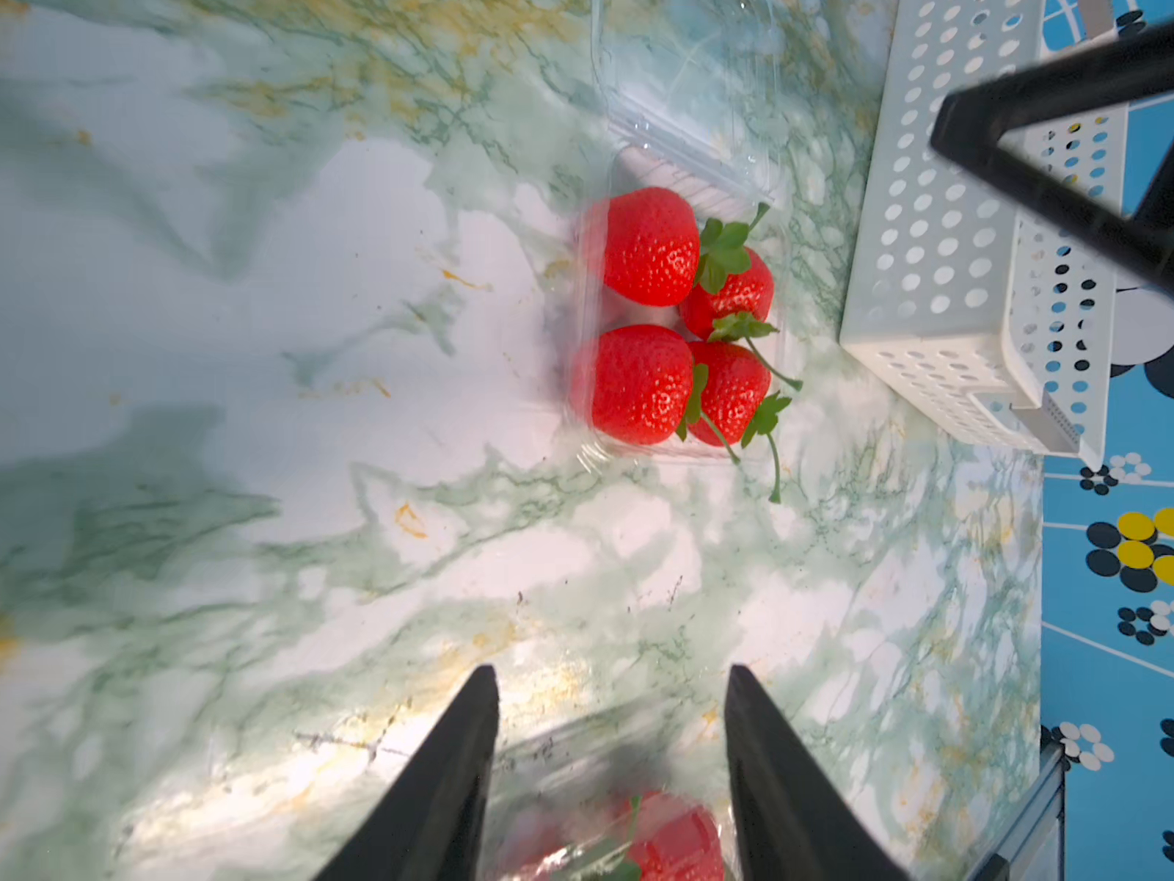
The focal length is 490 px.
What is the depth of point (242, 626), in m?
0.127
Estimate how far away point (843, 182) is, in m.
0.292
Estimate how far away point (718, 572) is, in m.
0.233
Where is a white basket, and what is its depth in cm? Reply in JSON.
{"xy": [977, 313], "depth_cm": 23.1}
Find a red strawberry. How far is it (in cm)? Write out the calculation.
Pixel: (654, 240)
Opposite edges: (606, 242), (699, 250)
Span in pixels = √((699 − 606)² + (250 − 242)²) = 93 px
Real span ≈ 3.4 cm
Depth = focal length × real span ÷ span in pixels = 490 × 3.4 ÷ 93 = 17.9 cm
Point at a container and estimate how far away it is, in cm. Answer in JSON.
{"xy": [684, 62], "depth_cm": 21.4}
